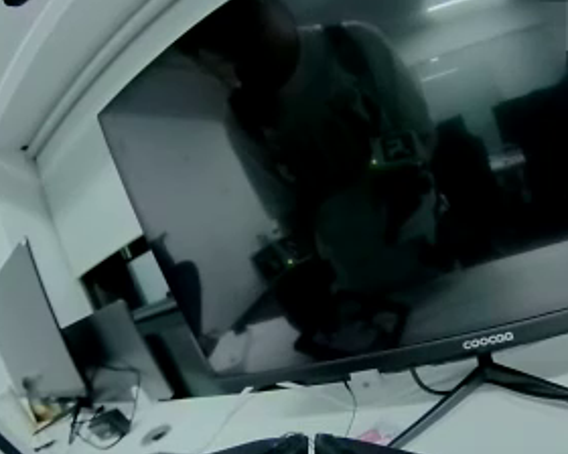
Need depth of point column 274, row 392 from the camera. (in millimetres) 485 mm.
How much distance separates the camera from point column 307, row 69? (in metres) 0.235 m.
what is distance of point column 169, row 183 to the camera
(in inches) 12.1 in.
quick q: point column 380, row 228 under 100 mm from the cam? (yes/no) No.
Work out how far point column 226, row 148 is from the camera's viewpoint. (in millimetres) 274 mm.
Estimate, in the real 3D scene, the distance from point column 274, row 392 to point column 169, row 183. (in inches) 15.4 in.
